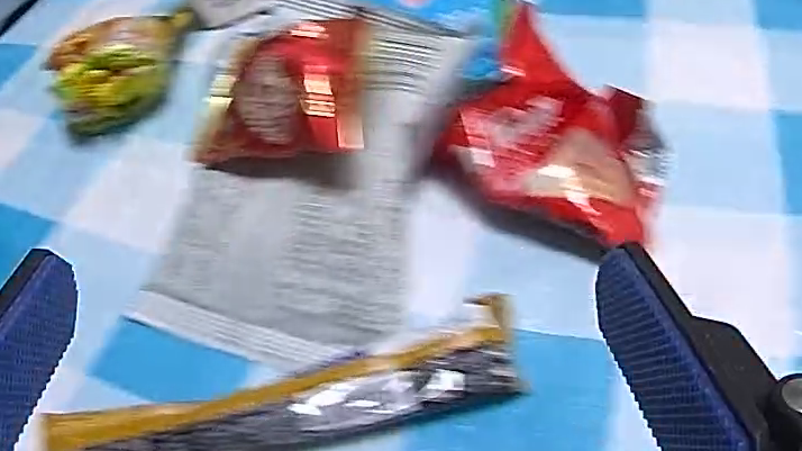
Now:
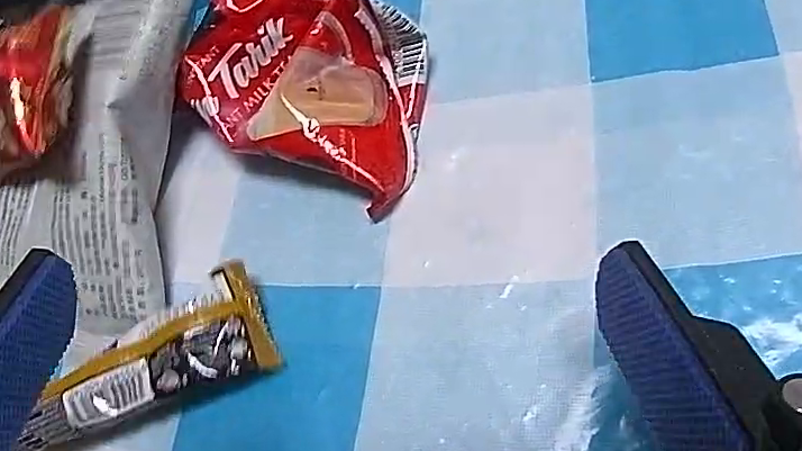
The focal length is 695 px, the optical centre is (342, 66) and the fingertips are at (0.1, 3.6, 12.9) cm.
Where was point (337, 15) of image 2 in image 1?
[613, 108]
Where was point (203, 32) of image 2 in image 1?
[480, 88]
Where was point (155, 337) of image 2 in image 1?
[416, 351]
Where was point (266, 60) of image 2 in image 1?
[539, 128]
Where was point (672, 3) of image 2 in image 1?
out of view
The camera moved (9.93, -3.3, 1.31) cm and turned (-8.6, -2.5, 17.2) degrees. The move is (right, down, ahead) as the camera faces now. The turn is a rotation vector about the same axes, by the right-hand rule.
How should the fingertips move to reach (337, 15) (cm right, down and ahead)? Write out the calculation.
Same point in image 1: (613, 108)
Lens distortion: small
With the camera's turn undone = (613, 108) rotated by (8.6, 2.5, -17.2) degrees = (636, -84)
Shift in x = 636 - 337 = 299 px
Pixels from centre = 636 - 342 = 294 px
Depth = (focal length × move right - pixels from centre × move ahead) / shift = (695 × 9.93 - 294 × 1.31) / 299 = (6901.35 - 385.14) / 299 = 6516.21 / 299 = 21.8 cm
Right of the camera = (x - centre x) × depth / focal length = (337 - 342) × 21.8 / 695 = -0.2 cm
Down from the camera = (y - centre y) × depth / focal length = (15 - 66) × 21.8 / 695 = -1.6 cm
Offset = (right, down, depth) - fingertips = (-0.2, -1.6, 21.8) - (0.1, 3.6, 12.9) = (-0.3, -5.2, 8.9) cm
If I closed now, would that point be between the fingertips? no
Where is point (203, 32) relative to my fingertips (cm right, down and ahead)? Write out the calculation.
Same point in image 1: (480, 88)
Lens distortion: small
With the camera's turn undone = (480, 88) rotated by (8.6, 2.5, -17.2) degrees = (498, -63)
Shift in x = 498 - 203 = 295 px
Pixels from centre = 498 - 342 = 156 px
Depth = (focal length × move right - pixels from centre × move ahead) / shift = (695 × 9.93 - 156 × 1.31) / 295 = (6901.35 - 204.36) / 295 = 6696.99 / 295 = 22.7 cm
Right of the camera = (x - centre x) × depth / focal length = (203 - 342) × 22.7 / 695 = -4.5 cm
Down from the camera = (y - centre y) × depth / focal length = (32 - 66) × 22.7 / 695 = -1.1 cm
Offset = (right, down, depth) - fingertips = (-4.5, -1.1, 22.7) - (0.1, 3.6, 12.9) = (-4.6, -4.7, 9.8) cm
If I closed now, would that point be between the fingertips? no
